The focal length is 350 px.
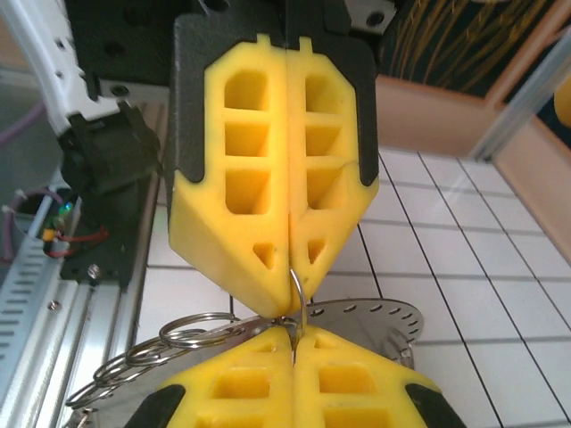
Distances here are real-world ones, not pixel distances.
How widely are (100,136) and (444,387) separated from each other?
46.0 centimetres

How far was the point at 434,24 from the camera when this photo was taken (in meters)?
0.621

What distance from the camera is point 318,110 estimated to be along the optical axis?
96 mm

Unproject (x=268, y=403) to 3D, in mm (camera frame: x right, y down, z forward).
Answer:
(-3, 31, 58)

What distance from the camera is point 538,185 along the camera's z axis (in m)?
0.730

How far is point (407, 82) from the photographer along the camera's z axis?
698mm

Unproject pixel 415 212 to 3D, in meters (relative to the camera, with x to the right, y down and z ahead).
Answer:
(0.224, -0.009, 0.606)

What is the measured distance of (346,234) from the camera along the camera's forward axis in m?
0.087

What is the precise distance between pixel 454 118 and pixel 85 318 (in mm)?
784

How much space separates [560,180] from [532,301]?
0.301 m

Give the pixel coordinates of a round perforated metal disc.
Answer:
(393, 321)

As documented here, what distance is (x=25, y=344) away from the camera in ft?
1.073

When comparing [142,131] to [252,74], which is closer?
[252,74]

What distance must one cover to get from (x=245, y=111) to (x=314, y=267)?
0.039 meters

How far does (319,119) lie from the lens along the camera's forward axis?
8.7 centimetres

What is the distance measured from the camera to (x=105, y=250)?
0.403 meters

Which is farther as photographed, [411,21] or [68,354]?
[411,21]

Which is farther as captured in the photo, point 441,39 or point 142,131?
point 441,39
